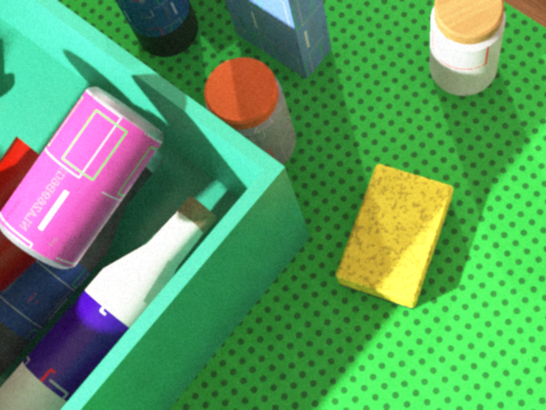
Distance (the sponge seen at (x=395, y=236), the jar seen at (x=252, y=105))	6.3 inches
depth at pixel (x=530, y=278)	31.0 inches
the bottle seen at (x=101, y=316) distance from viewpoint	30.1 inches
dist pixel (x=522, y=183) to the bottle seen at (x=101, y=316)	14.6 inches
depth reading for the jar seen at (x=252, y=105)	29.5 inches
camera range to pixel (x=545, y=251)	31.2 inches
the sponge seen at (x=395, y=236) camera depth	30.8 inches
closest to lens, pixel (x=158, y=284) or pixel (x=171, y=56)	pixel (x=158, y=284)
